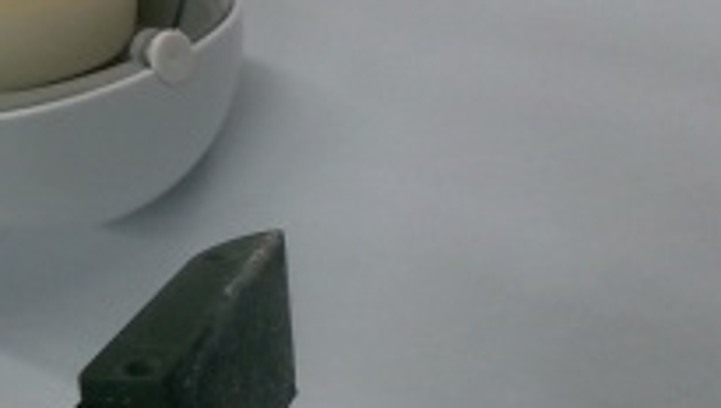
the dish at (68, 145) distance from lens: 160mm
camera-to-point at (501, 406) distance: 147mm
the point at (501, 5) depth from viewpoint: 199mm
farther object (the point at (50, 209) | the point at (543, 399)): The point at (50, 209)
